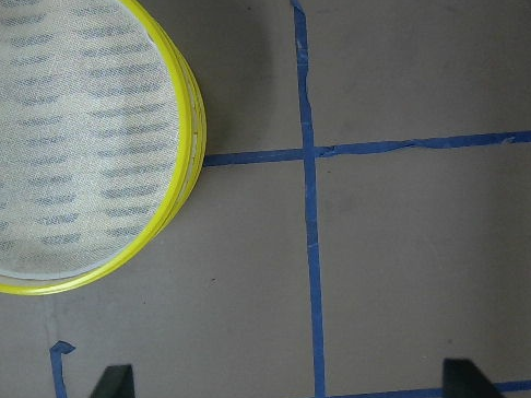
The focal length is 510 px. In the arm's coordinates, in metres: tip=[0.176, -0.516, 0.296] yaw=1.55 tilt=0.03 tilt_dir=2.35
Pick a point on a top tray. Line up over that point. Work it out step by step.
Top tray: pixel (38, 125)
Going straight down, the gripper lands at: (255, 229)
Error right in the image ≈ -0.153 m
Error up in the image ≈ 0.091 m
Image right, in the arm's axes = (cos(yaw), sin(yaw)) = (cos(1.55), sin(1.55)) = (0.021, 1.000)
Image up, in the arm's axes = (-sin(yaw), cos(yaw)) = (-1.000, 0.021)
Move = error right × image right + error up × image up = -0.153 × (0.021, 1.000) + 0.091 × (-1.000, 0.021) = (-0.094, -0.151) m
Target = tip + move = (0.176, -0.516) + (-0.094, -0.151) = (0.082, -0.667) m
Distance to move = √((-0.094)² + (-0.151)²) = 0.178 m
Lined up before moving (within 0.02 m)? 0.178 ≥ 0.02, so no
